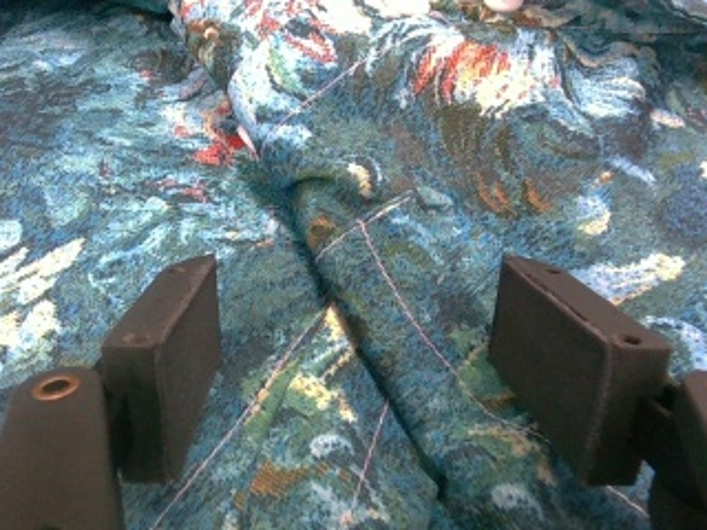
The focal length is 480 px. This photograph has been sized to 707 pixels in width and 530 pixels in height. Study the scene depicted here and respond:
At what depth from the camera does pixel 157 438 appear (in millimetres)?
61

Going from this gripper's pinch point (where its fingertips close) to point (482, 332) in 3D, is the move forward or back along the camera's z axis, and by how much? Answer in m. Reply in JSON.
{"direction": "back", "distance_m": 0.022}

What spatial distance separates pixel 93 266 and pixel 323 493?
76mm

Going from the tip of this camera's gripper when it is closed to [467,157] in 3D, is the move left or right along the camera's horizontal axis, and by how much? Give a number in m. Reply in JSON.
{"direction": "right", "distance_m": 0.025}

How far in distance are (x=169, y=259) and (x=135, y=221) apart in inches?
0.51

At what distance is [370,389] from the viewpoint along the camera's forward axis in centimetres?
8.6

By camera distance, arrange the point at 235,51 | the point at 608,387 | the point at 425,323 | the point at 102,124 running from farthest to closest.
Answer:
the point at 102,124 > the point at 235,51 > the point at 425,323 > the point at 608,387

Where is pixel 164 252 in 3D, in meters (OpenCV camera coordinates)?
(-0.039, -0.003, 0.096)

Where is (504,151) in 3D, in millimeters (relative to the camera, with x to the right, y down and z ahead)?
(33, -25, 108)

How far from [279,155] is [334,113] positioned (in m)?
0.02

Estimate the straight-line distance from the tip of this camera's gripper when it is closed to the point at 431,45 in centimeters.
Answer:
6.2

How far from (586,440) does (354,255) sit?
1.92 inches

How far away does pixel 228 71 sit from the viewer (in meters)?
0.11

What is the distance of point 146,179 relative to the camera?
11.0cm

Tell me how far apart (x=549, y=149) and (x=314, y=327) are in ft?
0.22

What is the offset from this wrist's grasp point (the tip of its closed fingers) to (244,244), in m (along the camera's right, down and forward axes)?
(-0.022, -0.011, -0.014)

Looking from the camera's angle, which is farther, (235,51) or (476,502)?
(235,51)

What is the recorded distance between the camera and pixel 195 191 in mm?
105

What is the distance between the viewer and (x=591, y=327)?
6.9 centimetres

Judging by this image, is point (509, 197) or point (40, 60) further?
point (40, 60)

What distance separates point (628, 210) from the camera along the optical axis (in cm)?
10.7

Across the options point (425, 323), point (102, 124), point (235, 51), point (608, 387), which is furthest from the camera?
point (102, 124)

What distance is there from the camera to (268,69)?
0.11 metres

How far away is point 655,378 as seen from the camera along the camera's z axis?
2.62 inches

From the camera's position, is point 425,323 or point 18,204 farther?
point 18,204

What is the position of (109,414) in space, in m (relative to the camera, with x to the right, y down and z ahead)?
(-0.031, 0.019, 0.058)

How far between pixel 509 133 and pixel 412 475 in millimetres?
75
